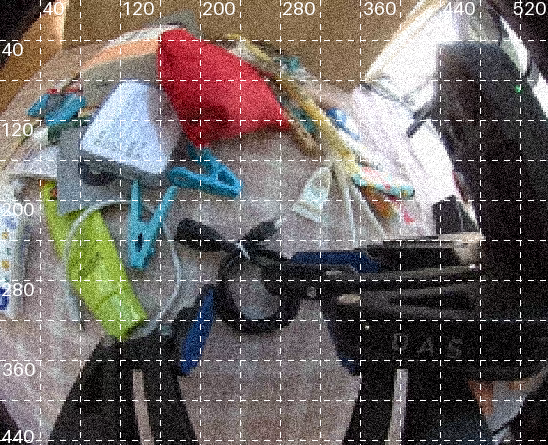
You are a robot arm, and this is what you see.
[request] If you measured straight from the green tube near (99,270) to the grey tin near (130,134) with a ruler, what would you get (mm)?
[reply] 84 millimetres.
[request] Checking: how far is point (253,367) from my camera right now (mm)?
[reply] 119 millimetres.
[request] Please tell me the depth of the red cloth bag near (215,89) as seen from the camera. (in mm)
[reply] 84 millimetres.
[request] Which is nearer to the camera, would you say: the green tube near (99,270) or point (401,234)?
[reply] The green tube near (99,270).
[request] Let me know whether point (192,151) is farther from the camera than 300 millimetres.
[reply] No.
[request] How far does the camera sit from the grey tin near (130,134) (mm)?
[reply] 100 millimetres.
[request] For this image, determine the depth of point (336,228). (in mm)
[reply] 175 millimetres.
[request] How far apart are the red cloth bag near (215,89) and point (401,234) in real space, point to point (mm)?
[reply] 232 millimetres.
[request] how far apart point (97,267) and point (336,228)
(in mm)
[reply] 177 millimetres.
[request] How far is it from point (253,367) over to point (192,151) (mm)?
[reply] 154 millimetres.
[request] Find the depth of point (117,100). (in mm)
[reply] 94 millimetres.
